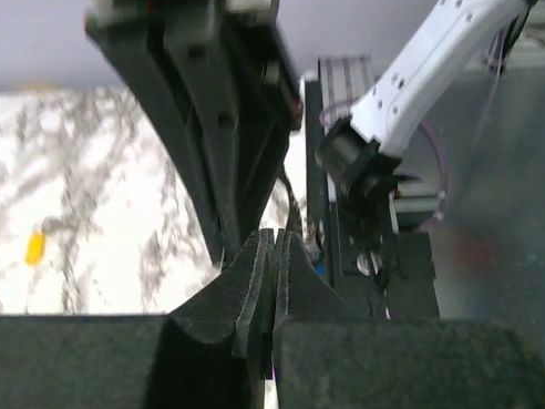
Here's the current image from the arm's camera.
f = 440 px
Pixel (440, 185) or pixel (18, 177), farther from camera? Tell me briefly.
Looks like pixel (18, 177).
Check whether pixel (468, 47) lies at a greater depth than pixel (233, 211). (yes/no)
yes
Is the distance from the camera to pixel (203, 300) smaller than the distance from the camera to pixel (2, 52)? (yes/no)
yes
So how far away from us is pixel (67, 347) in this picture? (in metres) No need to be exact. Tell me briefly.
Estimated at 0.03 m.
